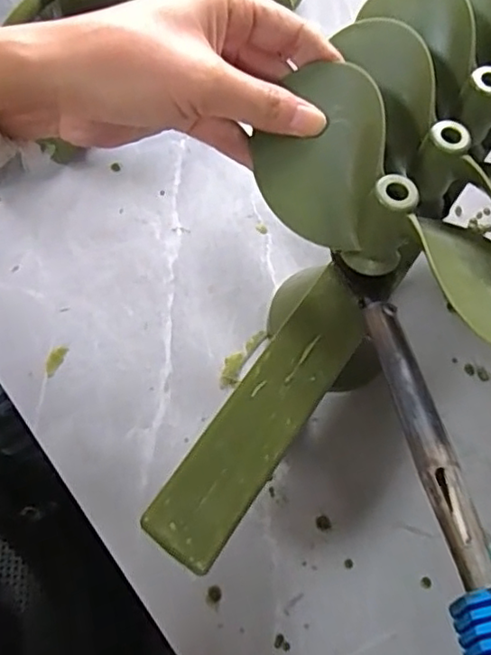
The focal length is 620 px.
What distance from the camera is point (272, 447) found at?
0.915ft

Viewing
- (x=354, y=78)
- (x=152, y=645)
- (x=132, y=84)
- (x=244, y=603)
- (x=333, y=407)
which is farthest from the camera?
(x=152, y=645)

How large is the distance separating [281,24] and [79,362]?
225mm

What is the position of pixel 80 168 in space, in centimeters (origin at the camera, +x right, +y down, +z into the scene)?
(-11.6, -11.2, 41.8)

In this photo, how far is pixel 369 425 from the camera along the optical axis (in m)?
0.380

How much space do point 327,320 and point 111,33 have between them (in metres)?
0.160

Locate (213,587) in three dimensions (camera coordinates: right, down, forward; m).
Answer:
(-0.017, 0.131, 0.344)

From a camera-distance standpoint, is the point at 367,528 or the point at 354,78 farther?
the point at 367,528

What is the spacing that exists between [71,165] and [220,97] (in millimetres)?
206

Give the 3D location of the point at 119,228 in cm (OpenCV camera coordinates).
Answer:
(-8.5, -6.8, 40.7)

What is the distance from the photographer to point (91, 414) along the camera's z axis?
365 mm

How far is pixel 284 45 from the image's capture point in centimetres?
27.5

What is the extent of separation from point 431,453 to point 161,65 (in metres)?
0.179

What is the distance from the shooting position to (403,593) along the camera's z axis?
0.352 meters

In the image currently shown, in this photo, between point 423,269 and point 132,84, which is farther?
point 423,269

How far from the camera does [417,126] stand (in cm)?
28.7

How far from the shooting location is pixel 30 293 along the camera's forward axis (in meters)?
0.387

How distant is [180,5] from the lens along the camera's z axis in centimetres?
24.4

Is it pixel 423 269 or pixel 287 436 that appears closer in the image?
pixel 287 436

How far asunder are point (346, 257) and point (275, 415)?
8.3cm

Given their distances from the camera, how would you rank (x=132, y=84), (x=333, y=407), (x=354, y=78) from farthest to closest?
1. (x=333, y=407)
2. (x=354, y=78)
3. (x=132, y=84)

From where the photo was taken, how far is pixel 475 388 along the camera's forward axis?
393 mm
